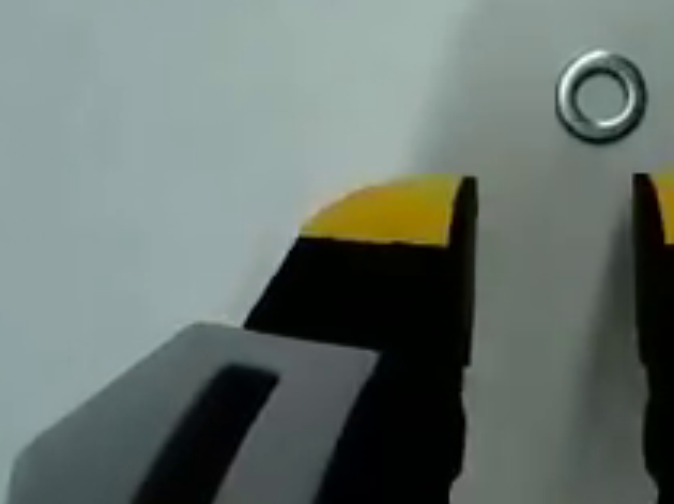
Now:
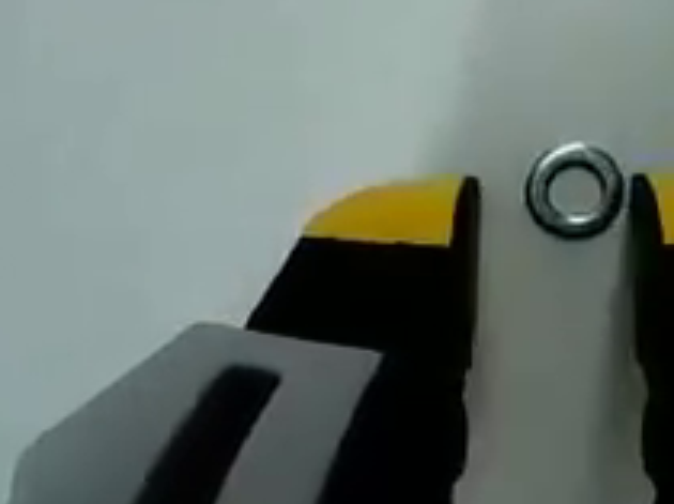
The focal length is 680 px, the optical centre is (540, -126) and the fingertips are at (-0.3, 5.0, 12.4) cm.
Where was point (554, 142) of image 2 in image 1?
[578, 55]
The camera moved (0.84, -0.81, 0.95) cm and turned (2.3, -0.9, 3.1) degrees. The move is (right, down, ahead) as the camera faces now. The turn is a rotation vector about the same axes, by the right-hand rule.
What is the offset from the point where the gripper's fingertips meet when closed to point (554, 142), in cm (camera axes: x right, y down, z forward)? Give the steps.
Match in image 1: (578, 55)
Lens distortion: too large to triangulate
Depth ~ 13.2 cm
Right of the camera ~ 0.3 cm
Down from the camera ~ 5.5 cm
From the fingertips = (right, down, depth) - fingertips = (0.3, 5.5, 13.2) - (-0.3, 5.0, 12.4) = (0.6, 0.5, 0.8) cm
Would closing now pinch that exact spot? maybe
